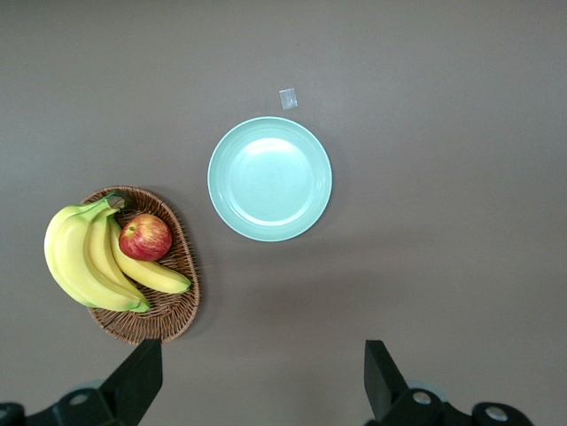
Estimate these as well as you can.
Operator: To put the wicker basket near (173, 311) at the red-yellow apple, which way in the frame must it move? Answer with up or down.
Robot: up
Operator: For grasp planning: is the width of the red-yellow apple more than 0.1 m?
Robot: No.
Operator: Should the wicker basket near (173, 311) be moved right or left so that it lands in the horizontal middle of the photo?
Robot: right
